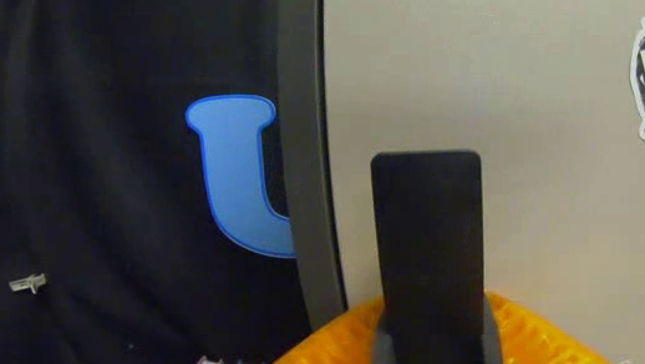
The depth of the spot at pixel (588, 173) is 0.12 meters.
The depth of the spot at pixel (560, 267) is 0.13 meters.
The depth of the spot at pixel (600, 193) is 0.12 meters.
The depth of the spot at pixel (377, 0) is 0.12 meters.
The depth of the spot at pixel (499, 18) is 0.11 meters.
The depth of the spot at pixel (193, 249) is 0.66 meters.
